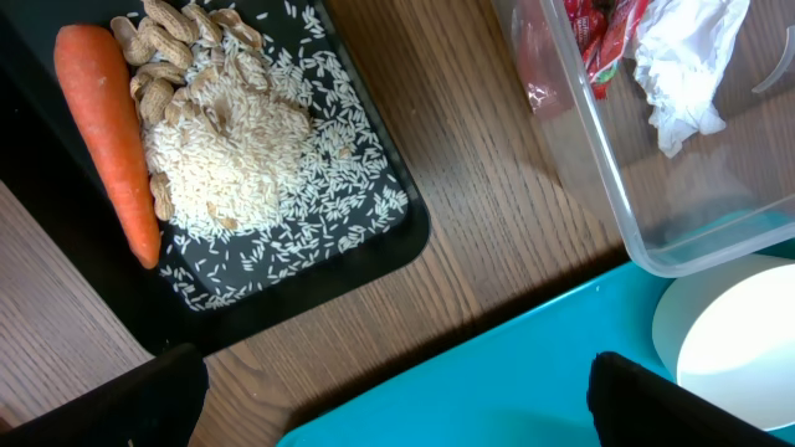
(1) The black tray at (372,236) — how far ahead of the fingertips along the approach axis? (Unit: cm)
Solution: 15.9 cm.
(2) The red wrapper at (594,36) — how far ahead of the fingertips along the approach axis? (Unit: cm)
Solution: 15.6 cm.
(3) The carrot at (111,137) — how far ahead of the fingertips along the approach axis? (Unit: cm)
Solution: 13.9 cm.
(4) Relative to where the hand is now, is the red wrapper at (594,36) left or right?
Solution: right
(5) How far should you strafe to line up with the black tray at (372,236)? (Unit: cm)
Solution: Around 1.7 cm left.
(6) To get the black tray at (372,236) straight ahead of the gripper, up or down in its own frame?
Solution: The gripper should go down.
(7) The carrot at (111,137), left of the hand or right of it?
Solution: Going by the photo, left.
